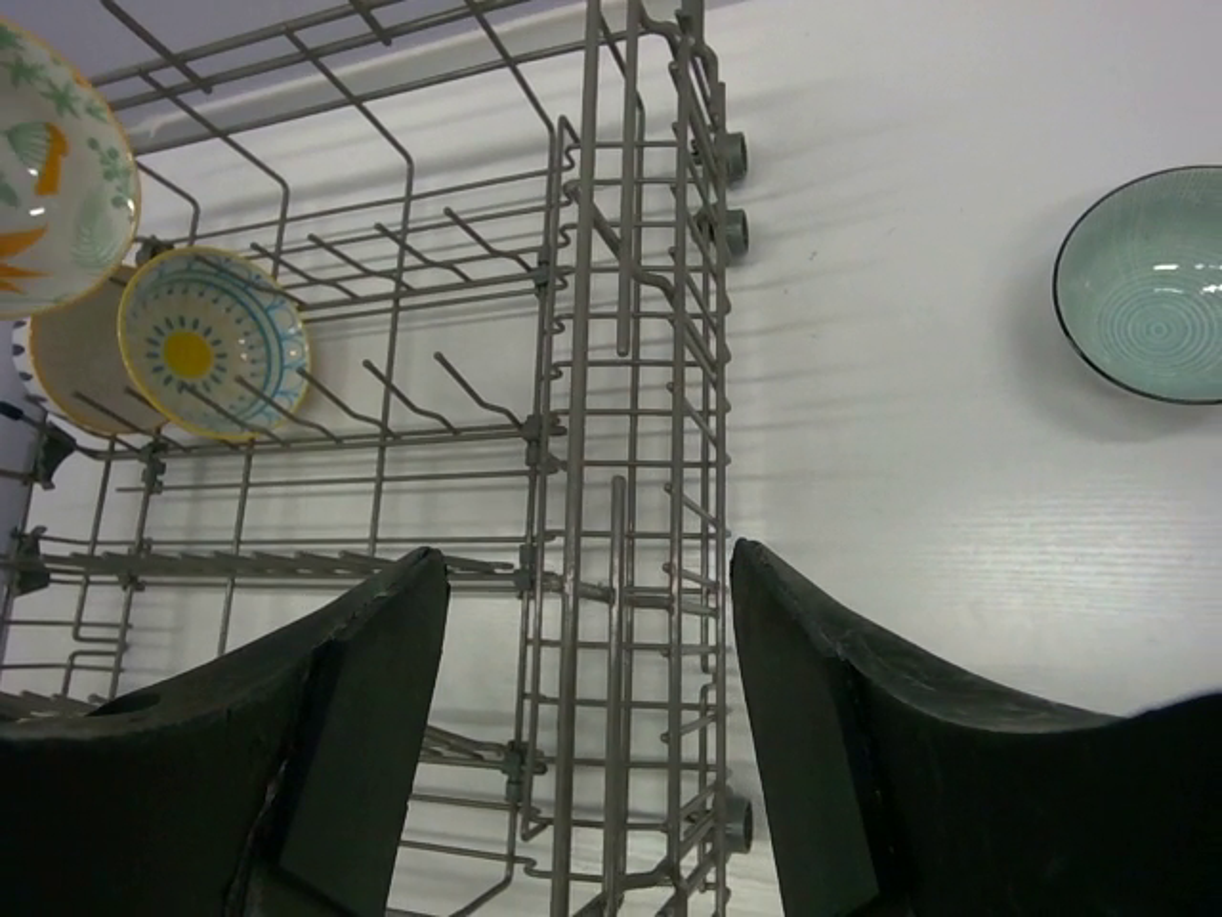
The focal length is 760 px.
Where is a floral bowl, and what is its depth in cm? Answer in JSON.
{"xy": [69, 186], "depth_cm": 33.8}
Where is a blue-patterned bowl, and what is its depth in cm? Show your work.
Location: (210, 323)
Opposite edges: (153, 404), (273, 283)
Apparent size = √((273 - 153)² + (404 - 283)²) = 170 px
True size ≈ 10.9 cm
Depth = focal length · true size / apparent size = 760 · 10.9 / 170 = 48.7 cm
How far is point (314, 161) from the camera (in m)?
0.589
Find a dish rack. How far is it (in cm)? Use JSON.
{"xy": [493, 247], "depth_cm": 50.9}
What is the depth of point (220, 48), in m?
0.422
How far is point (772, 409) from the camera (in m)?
0.433
